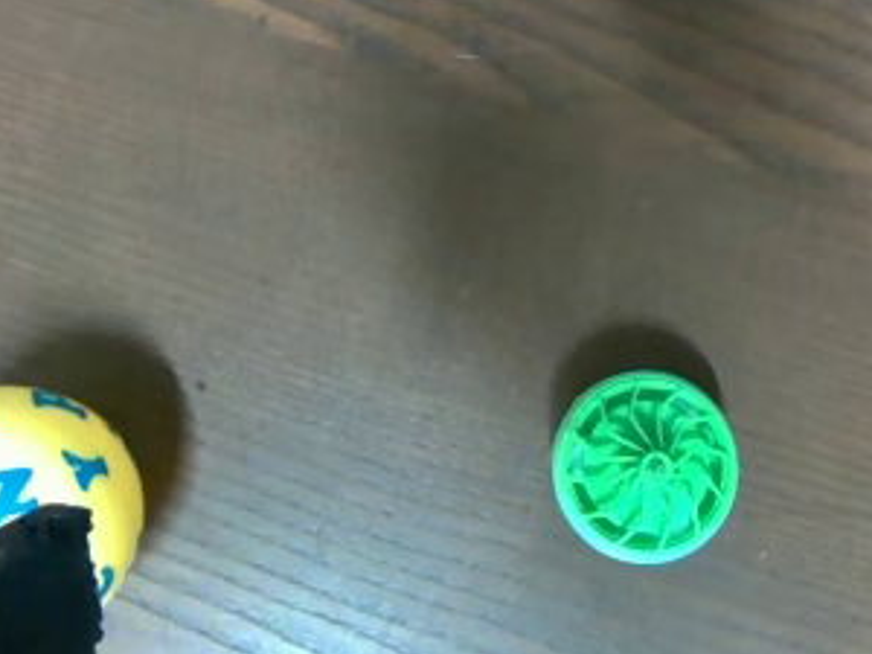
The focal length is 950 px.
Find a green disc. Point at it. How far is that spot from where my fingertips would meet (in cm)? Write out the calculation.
Where the fingertips would meet: at (523, 559), depth ~ 9.5 cm
Green disc: at (646, 454), depth ~ 25.7 cm
Ahead = object depth - fingertip depth = 25.7 - 9.5 = 16.2 cm
Right of the fingertips ~ 3.2 cm
Down from the fingertips ~ 2.9 cm
Total distance = sqrt(ahead**2 + right**2 + down**2) = sqrt(16.2**2 + 3.2**2 + 2.9**2) = 16.8 cm
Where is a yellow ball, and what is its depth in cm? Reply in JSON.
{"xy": [7, 451], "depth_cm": 21.9}
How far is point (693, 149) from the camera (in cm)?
30.4
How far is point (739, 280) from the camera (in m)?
0.297
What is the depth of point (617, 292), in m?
0.294
